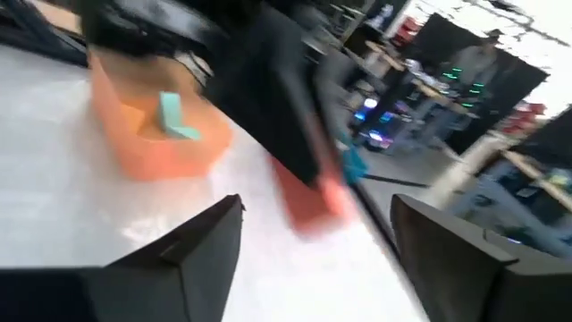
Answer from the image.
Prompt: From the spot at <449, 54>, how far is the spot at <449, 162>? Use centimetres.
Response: 146.9 centimetres

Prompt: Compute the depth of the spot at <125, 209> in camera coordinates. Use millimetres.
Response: 286 millimetres

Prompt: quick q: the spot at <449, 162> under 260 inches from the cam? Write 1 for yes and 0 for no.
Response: 1

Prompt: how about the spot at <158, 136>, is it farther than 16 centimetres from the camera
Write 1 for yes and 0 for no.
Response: 1

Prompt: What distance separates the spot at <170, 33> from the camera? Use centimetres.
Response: 13.1 centimetres

